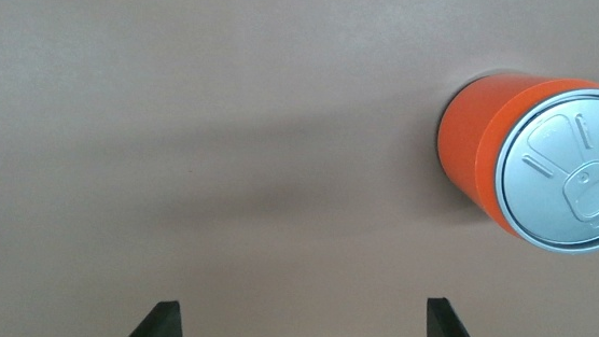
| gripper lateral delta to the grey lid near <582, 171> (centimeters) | right: 25.3 |
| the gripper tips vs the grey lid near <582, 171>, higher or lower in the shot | lower |
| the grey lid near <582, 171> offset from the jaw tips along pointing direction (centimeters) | 23.4 |
